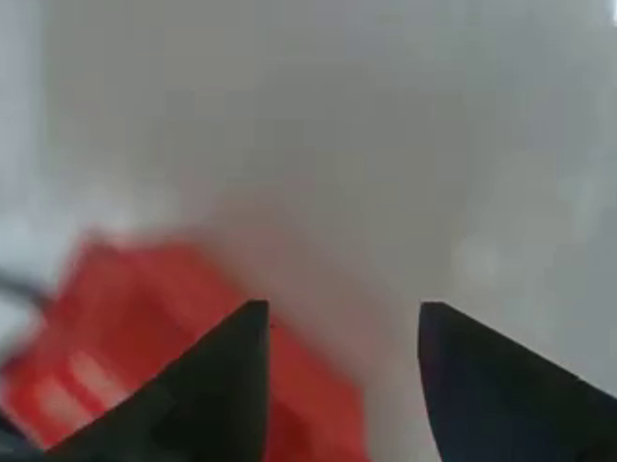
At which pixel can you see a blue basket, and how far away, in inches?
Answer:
No blue basket in view, so I can't say.
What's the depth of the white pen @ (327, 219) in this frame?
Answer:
This photo doesn't show any white pen.
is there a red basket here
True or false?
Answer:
True
